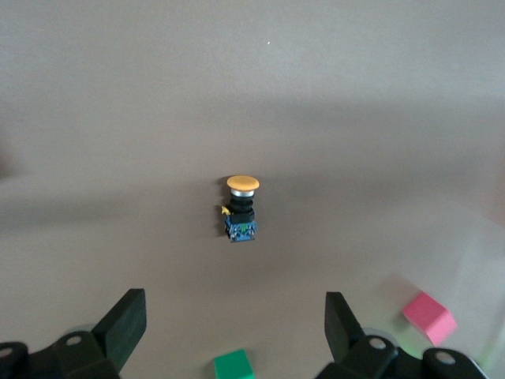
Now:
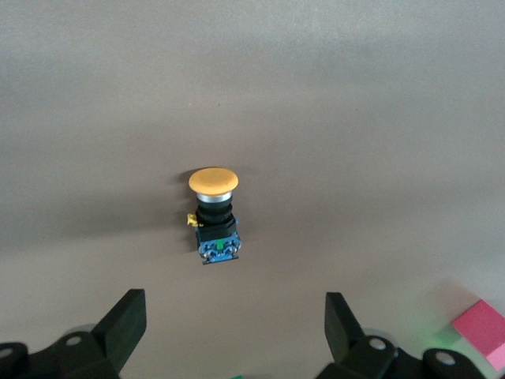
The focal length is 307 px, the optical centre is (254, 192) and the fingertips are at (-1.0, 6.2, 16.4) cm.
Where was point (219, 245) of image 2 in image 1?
[243, 228]
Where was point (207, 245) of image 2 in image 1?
[235, 227]
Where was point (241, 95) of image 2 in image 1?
[261, 129]
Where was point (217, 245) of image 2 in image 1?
[241, 228]
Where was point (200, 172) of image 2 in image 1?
[233, 177]
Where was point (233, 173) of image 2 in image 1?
[255, 179]
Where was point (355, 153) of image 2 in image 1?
[332, 171]
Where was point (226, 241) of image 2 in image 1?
[247, 225]
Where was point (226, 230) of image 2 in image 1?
[249, 217]
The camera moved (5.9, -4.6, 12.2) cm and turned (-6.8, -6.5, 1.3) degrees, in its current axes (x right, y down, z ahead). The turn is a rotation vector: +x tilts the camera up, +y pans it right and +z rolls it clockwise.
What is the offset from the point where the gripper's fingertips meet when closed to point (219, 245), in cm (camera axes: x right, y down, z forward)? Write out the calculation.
In image 1: (243, 228)
Lens distortion: small
Without the rotation = (243, 228) rotated by (6.8, 6.5, -1.3) degrees = (278, 191)
Shift in x = 278 − 219 = 59 px
Pixels from centre = 278 − 254 = 24 px
Depth = (focal length × move right − pixels from centre × move ahead) / shift = (307 × 5.9 − 24 × 12.2) / 59 = (1811.3 − 292.8) / 59 = 1518.5 / 59 = 25.7 cm
Right of the camera = (x − centre x) × depth / focal length = (219 − 254) × 25.7 / 307 = -2.9 cm
Down from the camera = (y − centre y) × depth / focal length = (245 − 192) × 25.7 / 307 = 4.4 cm
Offset = (right, down, depth) − fingertips = (-2.9, 4.4, 25.7) − (-1.0, 6.2, 16.4) = (-1.9, -1.8, 9.3) cm
Is that point where the fingertips would close? no
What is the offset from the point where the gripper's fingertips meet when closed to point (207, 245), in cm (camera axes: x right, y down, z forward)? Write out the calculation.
In image 1: (235, 227)
Lens distortion: small
Without the rotation = (235, 227) rotated by (6.8, 6.5, -1.3) degrees = (270, 190)
Shift in x = 270 − 207 = 63 px
Pixels from centre = 270 − 254 = 16 px
Depth = (focal length × move right − pixels from centre × move ahead) / shift = (307 × 5.9 − 16 × 12.2) / 63 = (1811.3 − 195.2) / 63 = 1616.1 / 63 = 25.7 cm
Right of the camera = (x − centre x) × depth / focal length = (207 − 254) × 25.7 / 307 = -3.9 cm
Down from the camera = (y − centre y) × depth / focal length = (245 − 192) × 25.7 / 307 = 4.4 cm
Offset = (right, down, depth) − fingertips = (-3.9, 4.4, 25.7) − (-1.0, 6.2, 16.4) = (-2.9, -1.8, 9.3) cm
Is that point where the fingertips would close? no
